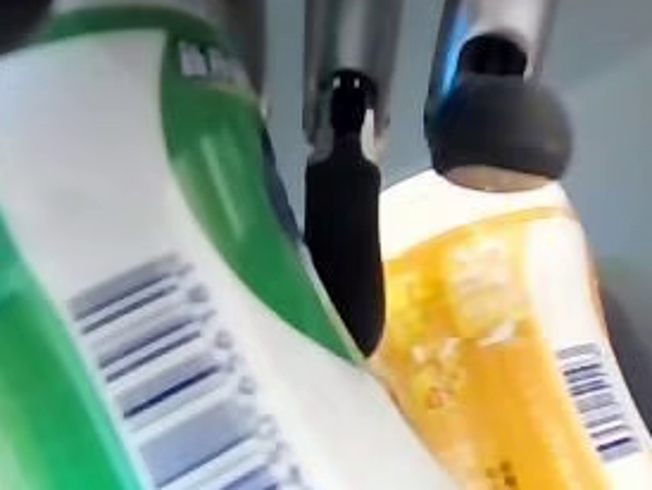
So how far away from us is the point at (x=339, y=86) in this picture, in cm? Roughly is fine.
That's 14 cm.
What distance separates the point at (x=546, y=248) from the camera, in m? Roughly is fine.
0.22 m from the camera.
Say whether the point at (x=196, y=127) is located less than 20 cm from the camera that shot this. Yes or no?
yes
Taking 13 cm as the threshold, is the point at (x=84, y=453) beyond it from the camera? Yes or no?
no
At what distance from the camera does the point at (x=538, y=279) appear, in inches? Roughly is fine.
It's roughly 9 in from the lens.
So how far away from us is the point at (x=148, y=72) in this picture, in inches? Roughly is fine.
About 3 in.
